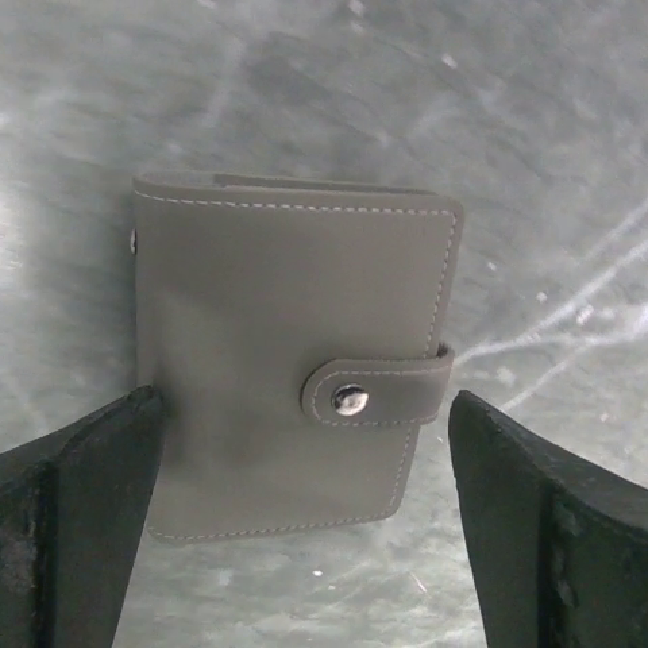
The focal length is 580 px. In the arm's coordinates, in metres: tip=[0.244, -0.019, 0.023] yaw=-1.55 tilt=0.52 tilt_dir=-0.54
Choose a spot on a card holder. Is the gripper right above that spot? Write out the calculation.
Card holder: pixel (284, 351)
Spot straight below the gripper: (294, 376)
Gap right in the picture ≈ -0.003 m
Gap up in the picture ≈ 0.008 m
Picture right, in the arm's axes = (cos(yaw), sin(yaw)) = (cos(-1.55), sin(-1.55)) = (0.021, -1.000)
Picture up, in the arm's axes = (-sin(yaw), cos(yaw)) = (1.000, 0.021)
Move = gap right * picture right + gap up * picture up = -0.003 * (0.021, -1.000) + 0.008 * (1.000, 0.021) = (0.008, 0.003) m
Goal = tip + move = (0.244, -0.019) + (0.008, 0.003) = (0.252, -0.016) m
Distance to move = sqrt(0.008^2 + 0.003^2) = 0.009 m
Lined up (within 0.02 m)? 0.009 < 0.02, so yes
